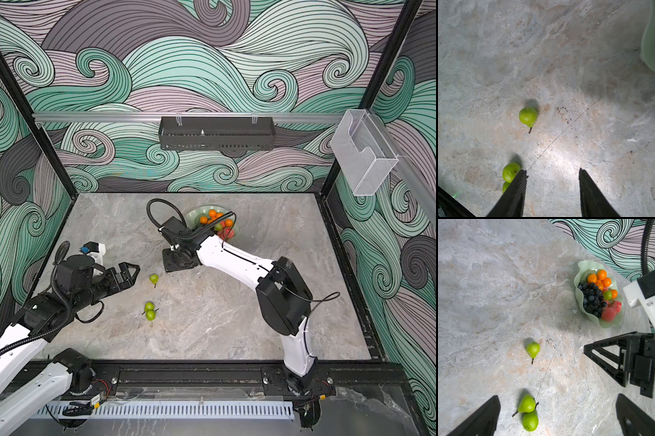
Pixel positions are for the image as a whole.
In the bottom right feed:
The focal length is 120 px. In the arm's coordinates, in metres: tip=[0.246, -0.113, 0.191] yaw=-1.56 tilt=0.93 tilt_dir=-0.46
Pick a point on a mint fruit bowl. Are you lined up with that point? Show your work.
Mint fruit bowl: pixel (581, 266)
Where the gripper would land if lowered straight down: (508, 385)
Gap right in the image: about 0.168 m
Gap up in the image: about 0.321 m
Image right, in the arm's axes = (cos(yaw), sin(yaw)) = (cos(-1.56), sin(-1.56)) = (0.011, -1.000)
Image up, in the arm's axes = (-sin(yaw), cos(yaw)) = (1.000, 0.011)
Move = gap right * image right + gap up * image up = 0.168 * (0.011, -1.000) + 0.321 * (1.000, 0.011) = (0.323, -0.164) m
New position = tip + move = (0.246, -0.113) + (0.323, -0.164) = (0.569, -0.277) m
Distance to move = sqrt(0.323^2 + (-0.164)^2) = 0.362 m
Lined up (within 0.02 m)? 0.362 >= 0.02, so no
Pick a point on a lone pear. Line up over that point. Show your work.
Lone pear: pixel (533, 349)
Where the gripper would land if lowered straight down: (508, 385)
Gap right in the image: about 0.038 m
Gap up in the image: about 0.068 m
Image right, in the arm's axes = (cos(yaw), sin(yaw)) = (cos(-1.56), sin(-1.56)) = (0.011, -1.000)
Image up, in the arm's axes = (-sin(yaw), cos(yaw)) = (1.000, 0.011)
Move = gap right * image right + gap up * image up = 0.038 * (0.011, -1.000) + 0.068 * (1.000, 0.011) = (0.068, -0.037) m
New position = tip + move = (0.246, -0.113) + (0.068, -0.037) = (0.314, -0.150) m
Distance to move = sqrt(0.068^2 + (-0.037)^2) = 0.077 m
Lined up to begin with (within 0.02 m)? 0.077 >= 0.02, so no
